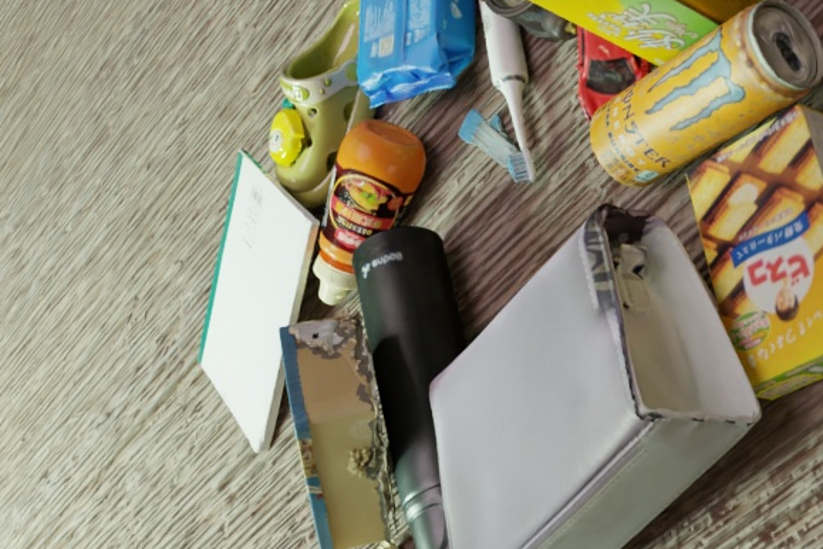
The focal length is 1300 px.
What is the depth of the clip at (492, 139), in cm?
93.5
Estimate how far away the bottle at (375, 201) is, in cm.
100.6
